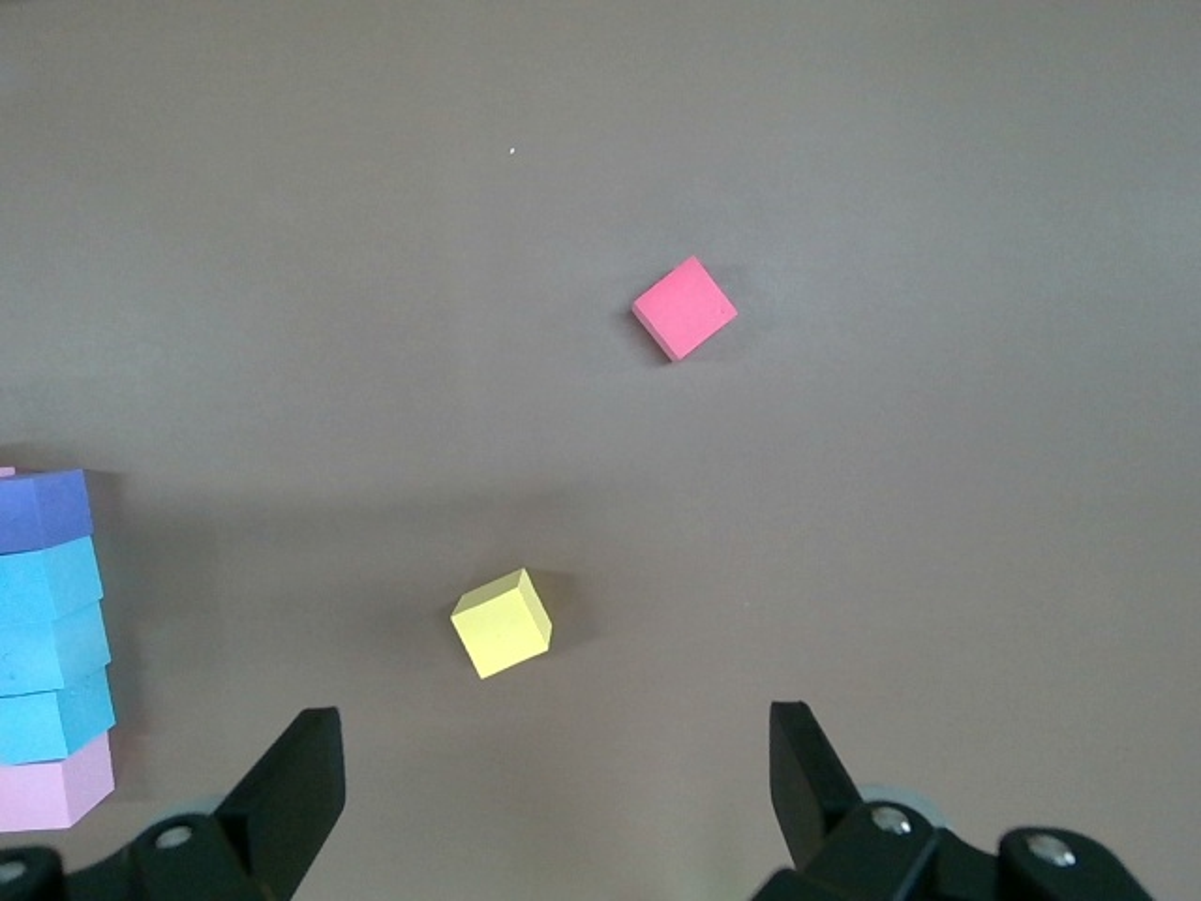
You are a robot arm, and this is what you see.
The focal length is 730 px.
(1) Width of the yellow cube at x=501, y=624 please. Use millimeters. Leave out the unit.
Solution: 71
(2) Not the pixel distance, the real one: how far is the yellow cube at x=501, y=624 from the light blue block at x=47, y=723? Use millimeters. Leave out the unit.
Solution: 395
